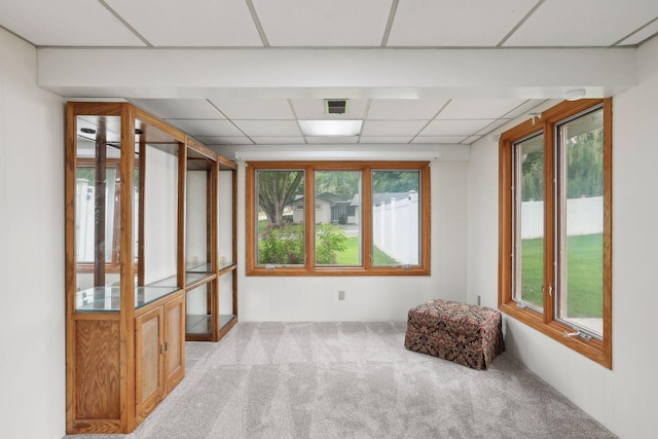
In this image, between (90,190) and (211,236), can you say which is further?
(211,236)

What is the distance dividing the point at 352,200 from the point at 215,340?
2.53 metres

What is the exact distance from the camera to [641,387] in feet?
7.12

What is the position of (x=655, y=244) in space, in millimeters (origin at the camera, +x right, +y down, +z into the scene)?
(1897, 143, 2082)

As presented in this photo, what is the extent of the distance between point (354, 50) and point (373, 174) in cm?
301

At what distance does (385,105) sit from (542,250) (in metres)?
2.01

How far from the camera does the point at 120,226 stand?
246 cm

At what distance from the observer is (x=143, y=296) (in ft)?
9.11

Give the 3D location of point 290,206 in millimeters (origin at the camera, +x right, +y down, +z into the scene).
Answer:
(-546, -189, 5074)

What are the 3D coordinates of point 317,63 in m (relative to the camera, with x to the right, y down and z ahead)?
(-0.07, -0.93, 2.13)

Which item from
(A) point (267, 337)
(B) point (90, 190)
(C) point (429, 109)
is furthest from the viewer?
(A) point (267, 337)

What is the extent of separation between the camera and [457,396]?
2.90 meters

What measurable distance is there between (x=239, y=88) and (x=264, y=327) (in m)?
3.37

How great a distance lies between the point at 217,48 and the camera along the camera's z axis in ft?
7.00

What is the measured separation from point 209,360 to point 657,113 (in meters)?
4.04

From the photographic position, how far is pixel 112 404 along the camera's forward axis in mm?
2385

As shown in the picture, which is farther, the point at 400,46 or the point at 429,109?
the point at 429,109

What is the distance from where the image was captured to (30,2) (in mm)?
1654

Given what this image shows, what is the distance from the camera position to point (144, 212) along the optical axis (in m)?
3.15

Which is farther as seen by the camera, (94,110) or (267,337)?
(267,337)

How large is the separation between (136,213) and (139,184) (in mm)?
350

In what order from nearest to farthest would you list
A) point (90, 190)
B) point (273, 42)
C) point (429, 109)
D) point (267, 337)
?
point (273, 42)
point (90, 190)
point (429, 109)
point (267, 337)

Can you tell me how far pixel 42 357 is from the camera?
7.08ft
